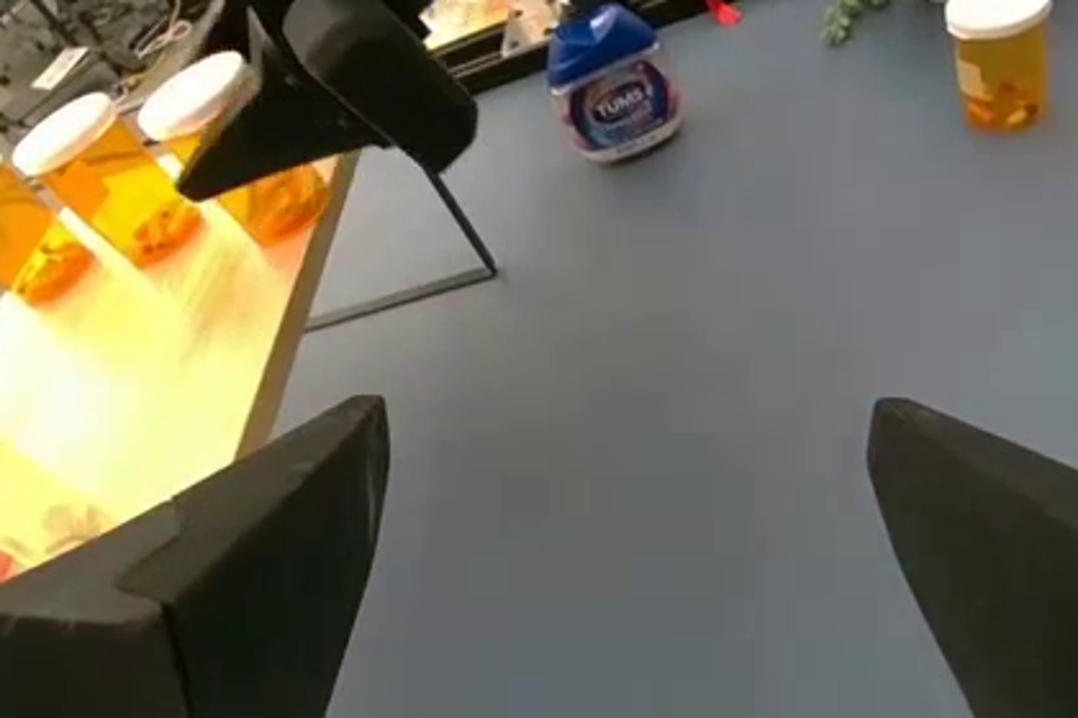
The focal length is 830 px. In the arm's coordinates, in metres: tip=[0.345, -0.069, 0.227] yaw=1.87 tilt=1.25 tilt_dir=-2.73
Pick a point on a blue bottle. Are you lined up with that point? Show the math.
Blue bottle: pixel (614, 91)
Where the gripper would land if lowered vertically: below the image
Offset right in the image ≈ -0.025 m
Offset up in the image ≈ 0.390 m
Image right, in the arm's axes = (cos(yaw), sin(yaw)) = (cos(1.87), sin(1.87)) = (-0.295, 0.956)
Image up, in the arm's axes = (-sin(yaw), cos(yaw)) = (-0.956, -0.295)
Move = offset right × image right + offset up × image up = -0.025 × (-0.295, 0.956) + 0.390 × (-0.956, -0.295) = (-0.365, -0.139) m
New position = tip + move = (0.345, -0.069) + (-0.365, -0.139) = (-0.020, -0.208) m
Distance to move = √((-0.365)² + (-0.139)²) = 0.391 m
Lined up (within 0.02 m)? 0.391 ≥ 0.02, so no
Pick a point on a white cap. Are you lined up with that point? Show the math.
White cap: pixel (1002, 6)
Where the gripper would land if lowered vertically: below the image
Offset right in the image ≈ 0.169 m
Offset up in the image ≈ 0.316 m
Image right, in the arm's axes = (cos(yaw), sin(yaw)) = (cos(1.87), sin(1.87)) = (-0.295, 0.956)
Image up, in the arm's axes = (-sin(yaw), cos(yaw)) = (-0.956, -0.295)
Move = offset right × image right + offset up × image up = 0.169 × (-0.295, 0.956) + 0.316 × (-0.956, -0.295) = (-0.352, 0.068) m
New position = tip + move = (0.345, -0.069) + (-0.352, 0.068) = (-0.007, -0.001) m
Distance to move = √((-0.352)² + 0.068²) = 0.359 m
Lined up (within 0.02 m)? 0.359 ≥ 0.02, so no
